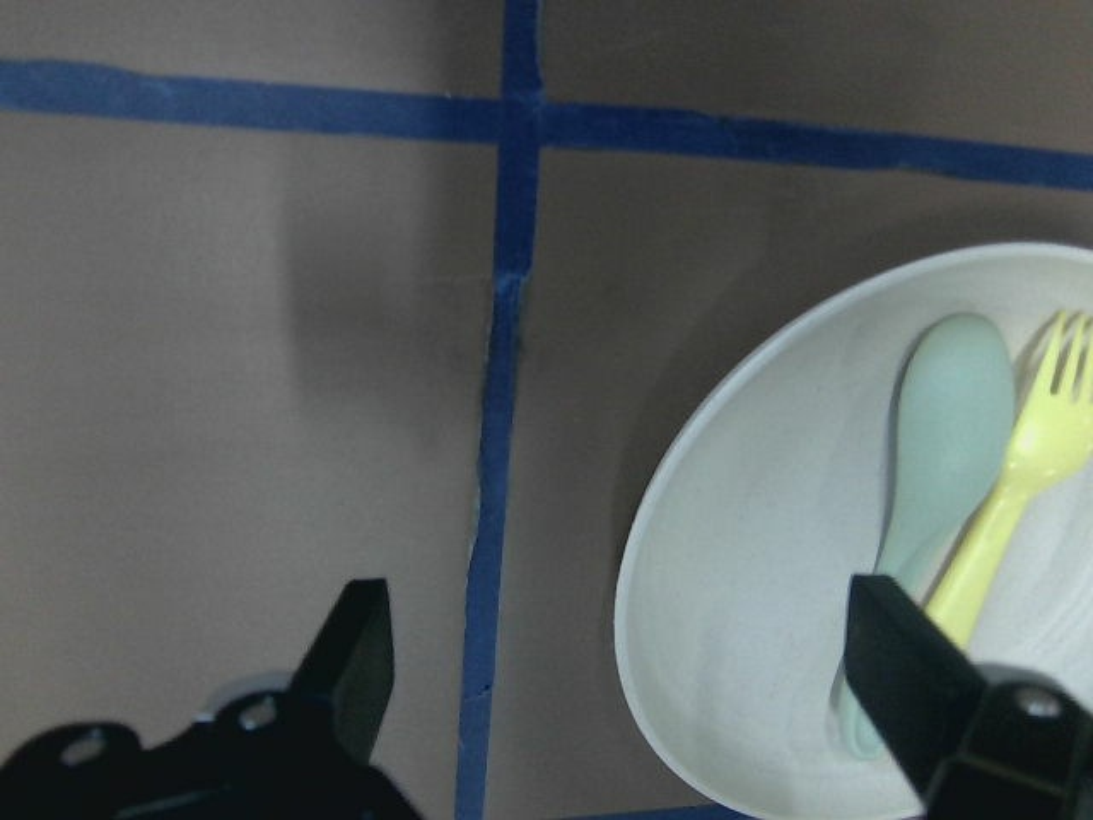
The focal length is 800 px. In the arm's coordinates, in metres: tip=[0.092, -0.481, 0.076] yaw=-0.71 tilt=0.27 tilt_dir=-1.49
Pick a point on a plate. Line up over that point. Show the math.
Plate: pixel (760, 513)
Where the gripper would land: (555, 445)
Gap right in the picture: about 0.064 m
Gap up in the picture: about -0.030 m
Picture right, in the arm's axes = (cos(yaw), sin(yaw)) = (cos(-0.71), sin(-0.71)) = (0.758, -0.652)
Picture up, in the arm's axes = (-sin(yaw), cos(yaw)) = (0.652, 0.758)
Move = gap right * picture right + gap up * picture up = 0.064 * (0.758, -0.652) + (-0.030) * (0.652, 0.758) = (0.029, -0.064) m
New position = tip + move = (0.092, -0.481) + (0.029, -0.064) = (0.121, -0.545) m
Length of the move = sqrt(0.029^2 + (-0.064)^2) = 0.070 m
Lined up to begin with (within 0.02 m)? 0.070 >= 0.02, so no
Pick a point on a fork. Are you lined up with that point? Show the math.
Fork: pixel (1049, 448)
Where the gripper would land: (555, 445)
Gap right in the picture: about 0.144 m
Gap up in the picture: about -0.007 m
Picture right, in the arm's axes = (cos(yaw), sin(yaw)) = (cos(-0.71), sin(-0.71)) = (0.758, -0.652)
Picture up, in the arm's axes = (-sin(yaw), cos(yaw)) = (0.652, 0.758)
Move = gap right * picture right + gap up * picture up = 0.144 * (0.758, -0.652) + (-0.007) * (0.652, 0.758) = (0.105, -0.099) m
New position = tip + move = (0.092, -0.481) + (0.105, -0.099) = (0.197, -0.580) m
Length of the move = sqrt(0.105^2 + (-0.099)^2) = 0.144 m
Lined up (within 0.02 m)? 0.144 >= 0.02, so no
